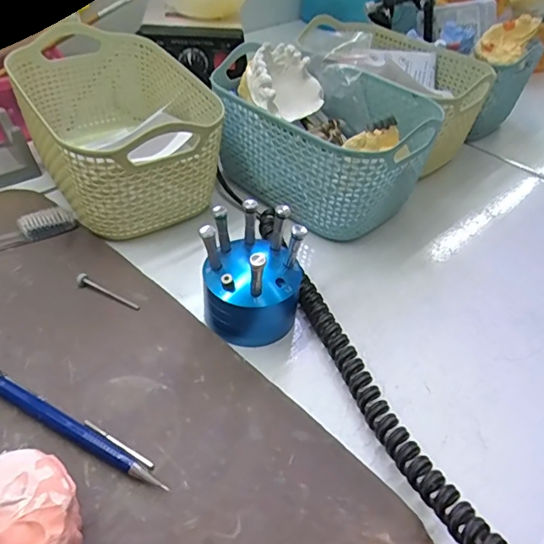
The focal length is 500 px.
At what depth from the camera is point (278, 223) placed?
0.302 metres

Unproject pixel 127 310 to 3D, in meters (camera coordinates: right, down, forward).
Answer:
(-0.090, 0.024, 0.313)

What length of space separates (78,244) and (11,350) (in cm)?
9.4

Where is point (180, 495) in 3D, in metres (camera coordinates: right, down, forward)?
(-0.043, 0.104, 0.235)

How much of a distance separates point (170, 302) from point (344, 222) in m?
0.135

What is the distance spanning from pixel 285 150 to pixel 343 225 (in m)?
0.067

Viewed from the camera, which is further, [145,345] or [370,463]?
[145,345]

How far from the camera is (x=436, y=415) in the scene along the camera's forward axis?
0.280 m

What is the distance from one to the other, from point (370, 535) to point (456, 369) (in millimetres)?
116

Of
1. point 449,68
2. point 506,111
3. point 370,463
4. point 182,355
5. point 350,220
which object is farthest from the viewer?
point 506,111

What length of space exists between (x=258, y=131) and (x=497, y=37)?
0.294m

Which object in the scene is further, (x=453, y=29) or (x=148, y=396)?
(x=453, y=29)

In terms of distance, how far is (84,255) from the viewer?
0.345 m

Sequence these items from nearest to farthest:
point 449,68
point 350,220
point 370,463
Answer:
point 370,463 < point 350,220 < point 449,68

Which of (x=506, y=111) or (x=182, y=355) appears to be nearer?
(x=182, y=355)

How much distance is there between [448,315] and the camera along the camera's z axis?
0.335m

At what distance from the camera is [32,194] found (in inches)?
15.35

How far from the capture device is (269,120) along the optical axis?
0.347 meters

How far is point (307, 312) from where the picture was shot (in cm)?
31.9

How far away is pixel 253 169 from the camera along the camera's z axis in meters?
0.389

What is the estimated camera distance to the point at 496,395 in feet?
0.959

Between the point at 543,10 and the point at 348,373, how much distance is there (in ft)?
1.894

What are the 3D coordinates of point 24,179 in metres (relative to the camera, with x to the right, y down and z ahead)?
(-0.199, -0.074, 0.404)
